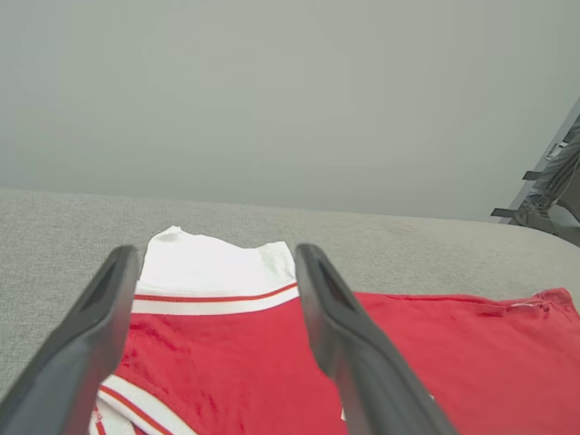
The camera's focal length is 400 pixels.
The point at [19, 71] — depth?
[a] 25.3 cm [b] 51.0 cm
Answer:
[b]
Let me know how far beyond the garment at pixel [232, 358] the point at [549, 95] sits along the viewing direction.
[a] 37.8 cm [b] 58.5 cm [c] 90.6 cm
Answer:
[b]
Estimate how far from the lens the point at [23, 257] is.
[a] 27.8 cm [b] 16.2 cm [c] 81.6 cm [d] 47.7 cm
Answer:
[a]
